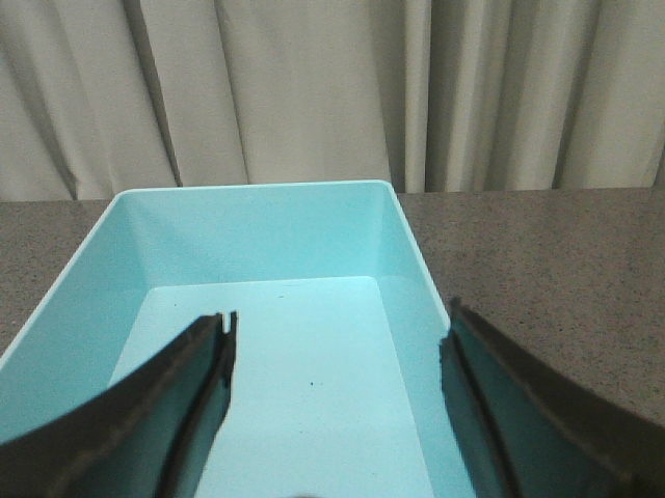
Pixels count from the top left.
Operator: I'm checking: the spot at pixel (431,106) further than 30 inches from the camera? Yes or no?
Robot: no
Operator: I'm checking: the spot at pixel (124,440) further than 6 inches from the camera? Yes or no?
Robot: no
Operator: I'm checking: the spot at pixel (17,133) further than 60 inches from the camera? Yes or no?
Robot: no
